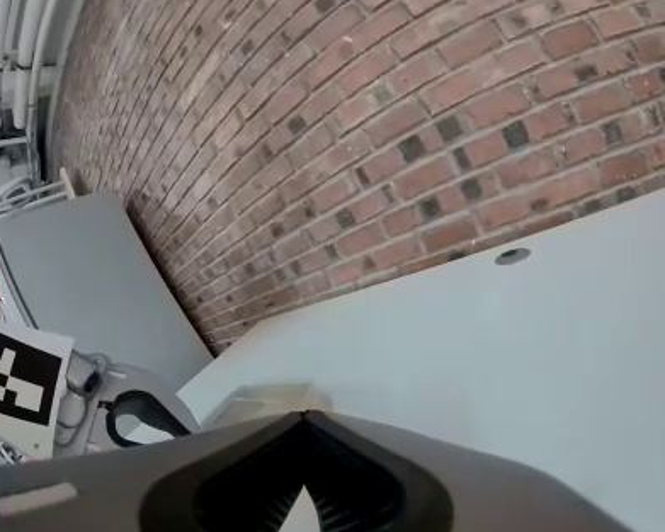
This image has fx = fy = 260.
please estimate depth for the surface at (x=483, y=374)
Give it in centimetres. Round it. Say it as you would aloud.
Twenty-one centimetres
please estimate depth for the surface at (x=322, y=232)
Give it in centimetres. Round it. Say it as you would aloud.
Sixty-one centimetres
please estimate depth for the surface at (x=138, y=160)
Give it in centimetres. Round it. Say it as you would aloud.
Eighty-one centimetres
